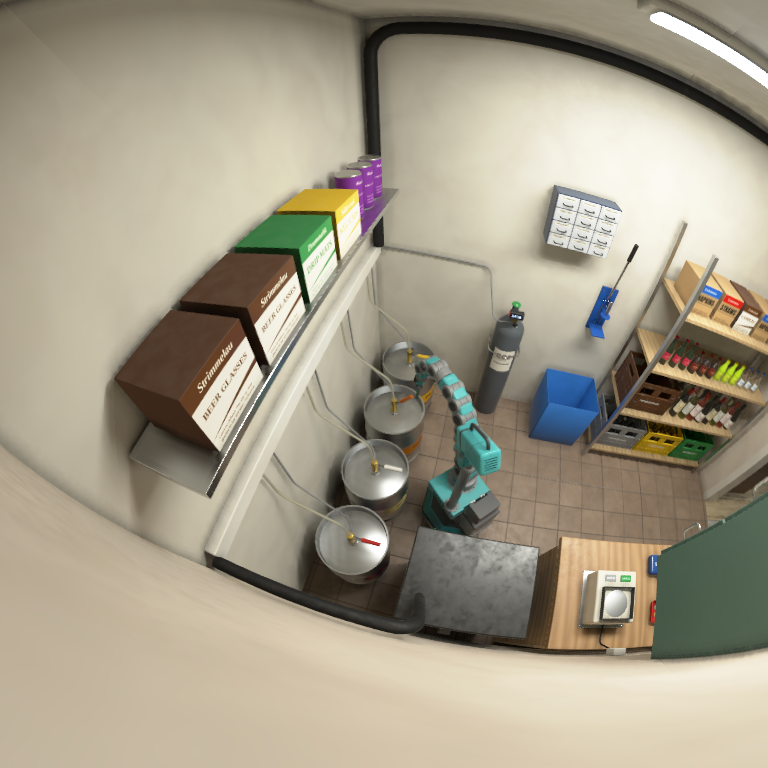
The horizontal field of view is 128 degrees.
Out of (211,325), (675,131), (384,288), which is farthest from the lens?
(384,288)

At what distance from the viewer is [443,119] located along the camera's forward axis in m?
1.373

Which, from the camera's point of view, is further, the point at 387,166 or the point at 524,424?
the point at 524,424

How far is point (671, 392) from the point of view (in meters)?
1.776

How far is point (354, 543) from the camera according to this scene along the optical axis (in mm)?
1688

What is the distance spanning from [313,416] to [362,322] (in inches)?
30.98

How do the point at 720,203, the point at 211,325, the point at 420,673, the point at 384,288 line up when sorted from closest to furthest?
the point at 420,673 < the point at 211,325 < the point at 720,203 < the point at 384,288

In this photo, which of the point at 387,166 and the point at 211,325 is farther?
the point at 387,166

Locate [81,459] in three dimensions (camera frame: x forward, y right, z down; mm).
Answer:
(475, -587, 147)

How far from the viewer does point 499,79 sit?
112.3 centimetres

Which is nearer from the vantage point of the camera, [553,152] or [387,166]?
[553,152]

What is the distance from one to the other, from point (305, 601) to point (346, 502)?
1526 mm

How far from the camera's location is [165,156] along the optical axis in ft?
1.661

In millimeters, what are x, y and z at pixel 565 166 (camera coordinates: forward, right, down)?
(1362, 940, -1127)

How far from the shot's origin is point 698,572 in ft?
1.544

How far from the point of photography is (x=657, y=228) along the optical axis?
138.5 centimetres

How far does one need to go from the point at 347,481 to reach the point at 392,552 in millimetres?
631

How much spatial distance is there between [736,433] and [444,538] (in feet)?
8.679

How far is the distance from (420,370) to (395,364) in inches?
28.30

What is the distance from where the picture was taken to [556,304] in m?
2.032

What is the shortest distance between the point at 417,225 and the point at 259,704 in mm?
2134

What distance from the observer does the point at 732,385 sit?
153.5cm

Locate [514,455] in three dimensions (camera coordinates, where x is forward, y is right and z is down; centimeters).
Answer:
(253.1, 102.4, 56.1)
